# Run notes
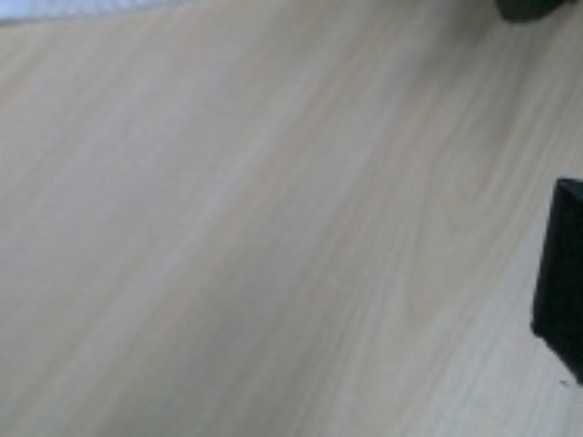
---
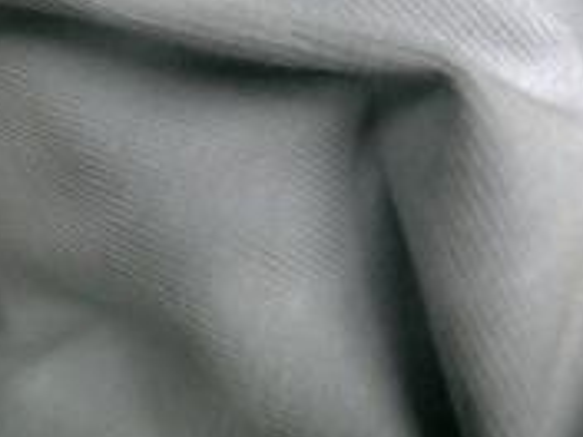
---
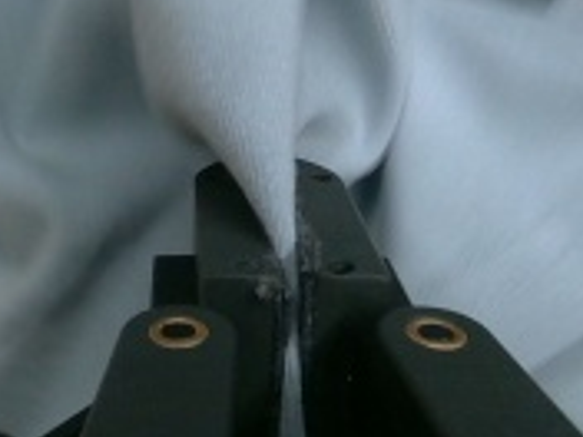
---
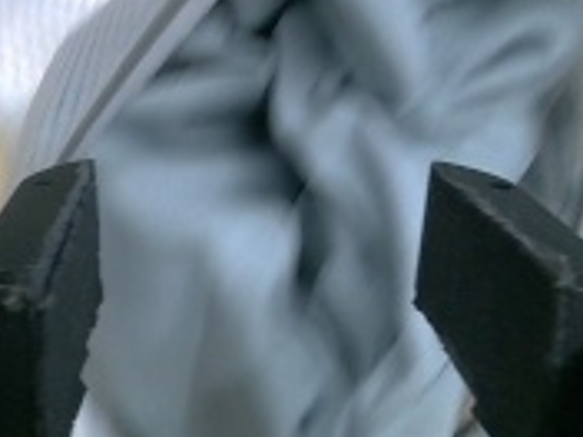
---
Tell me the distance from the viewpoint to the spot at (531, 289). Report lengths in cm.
7.4 cm
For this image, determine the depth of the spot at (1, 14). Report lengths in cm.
28.4 cm
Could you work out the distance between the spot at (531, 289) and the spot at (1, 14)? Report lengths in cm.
27.0 cm
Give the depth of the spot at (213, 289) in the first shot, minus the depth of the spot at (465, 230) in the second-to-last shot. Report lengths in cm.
10.1 cm
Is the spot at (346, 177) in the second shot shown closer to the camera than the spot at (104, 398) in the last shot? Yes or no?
yes
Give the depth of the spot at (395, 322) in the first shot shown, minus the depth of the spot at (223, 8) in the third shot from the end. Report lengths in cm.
15.0 cm
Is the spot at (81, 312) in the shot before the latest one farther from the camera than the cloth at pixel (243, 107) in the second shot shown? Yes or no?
yes
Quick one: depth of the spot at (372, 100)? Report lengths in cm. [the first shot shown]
26.5 cm
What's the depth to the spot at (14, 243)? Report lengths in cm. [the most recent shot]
7.7 cm
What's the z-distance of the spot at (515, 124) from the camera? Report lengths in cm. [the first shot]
27.5 cm
